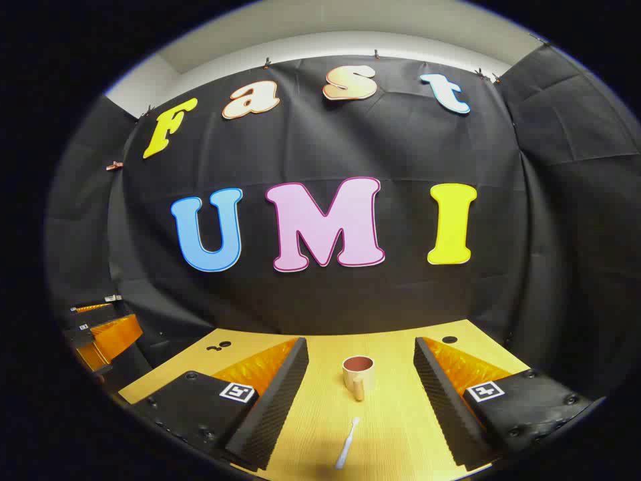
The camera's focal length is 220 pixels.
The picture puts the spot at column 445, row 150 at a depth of 0.570 m.
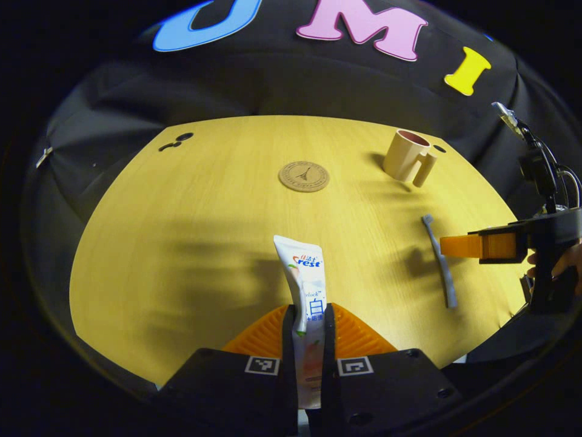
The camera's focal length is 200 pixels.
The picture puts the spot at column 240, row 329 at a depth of 0.173 m.
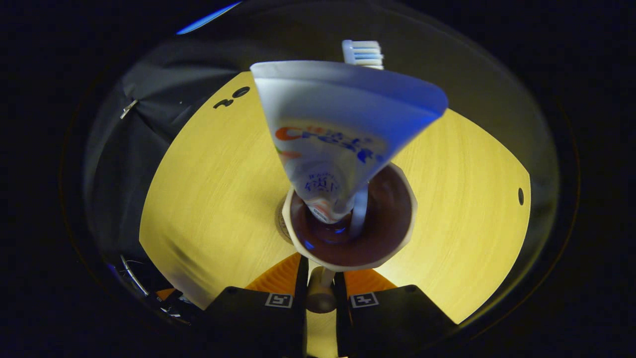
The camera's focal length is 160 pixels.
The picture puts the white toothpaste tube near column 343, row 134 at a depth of 0.047 m.
